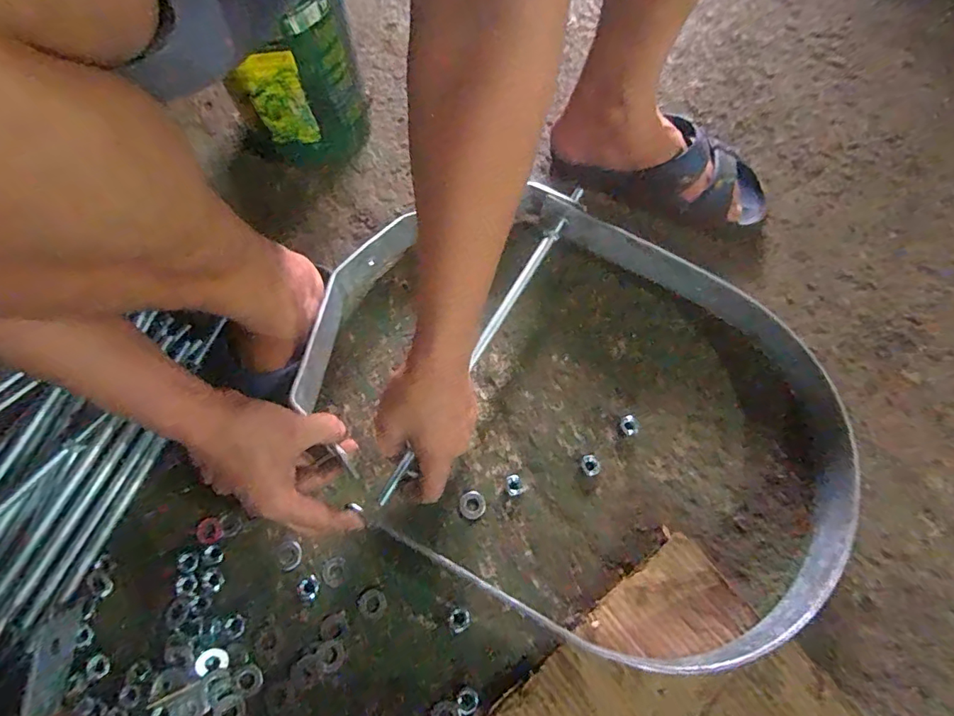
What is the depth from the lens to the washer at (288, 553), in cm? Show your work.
Edges: (288, 539), (288, 572)
True size parallel to the image plane ≈ 3.1 cm
Apparent size = 572 - 539 = 33 px
Focal length ≈ 500 px
Distance = focal length × true size / apparent size = 500 × 3.1 / 33 = 47.0 cm
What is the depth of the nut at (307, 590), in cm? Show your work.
Edges: (311, 574), (311, 602)
True size parallel to the image plane ≈ 2.6 cm
Apparent size = 602 - 574 = 28 px
Distance = focal length × true size / apparent size = 500 × 2.6 / 28 = 46.4 cm
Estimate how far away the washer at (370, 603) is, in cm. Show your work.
Edges: (374, 587), (374, 619)
True size parallel to the image plane ≈ 2.9 cm
Apparent size = 619 - 587 = 32 px
Distance = focal length × true size / apparent size = 500 × 2.9 / 32 = 45.3 cm
